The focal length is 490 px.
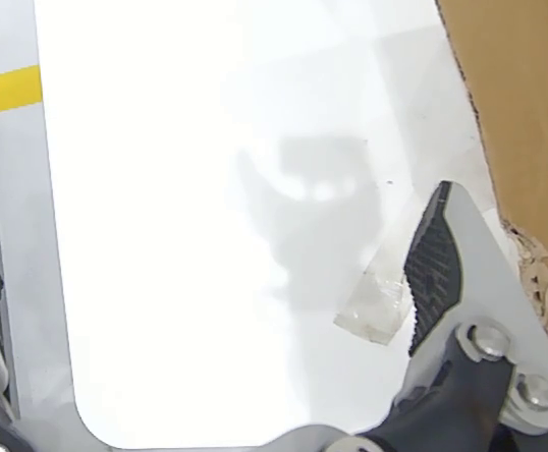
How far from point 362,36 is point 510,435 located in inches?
16.31

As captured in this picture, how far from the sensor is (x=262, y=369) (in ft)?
1.527

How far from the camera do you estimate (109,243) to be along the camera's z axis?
46.9 cm

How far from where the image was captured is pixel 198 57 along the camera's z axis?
456mm

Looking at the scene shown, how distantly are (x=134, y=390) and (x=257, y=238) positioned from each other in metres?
0.186

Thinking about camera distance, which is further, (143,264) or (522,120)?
(143,264)

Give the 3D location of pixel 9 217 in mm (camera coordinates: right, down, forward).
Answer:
(-636, -11, 1103)

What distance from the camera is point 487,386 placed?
89mm

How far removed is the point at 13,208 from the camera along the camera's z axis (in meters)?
1.103

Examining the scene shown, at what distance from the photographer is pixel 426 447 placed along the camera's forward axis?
7.8cm

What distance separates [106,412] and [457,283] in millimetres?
449

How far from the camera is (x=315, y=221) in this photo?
0.459m

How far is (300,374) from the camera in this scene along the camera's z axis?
18.26 inches

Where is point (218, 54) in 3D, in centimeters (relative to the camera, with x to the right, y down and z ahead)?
(-5.0, -16.4, 45.5)

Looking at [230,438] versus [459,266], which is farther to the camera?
[230,438]

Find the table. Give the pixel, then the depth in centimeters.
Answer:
(200, 7), 45.3 centimeters

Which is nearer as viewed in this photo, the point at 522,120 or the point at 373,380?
the point at 522,120

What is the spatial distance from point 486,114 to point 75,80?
1.268 feet
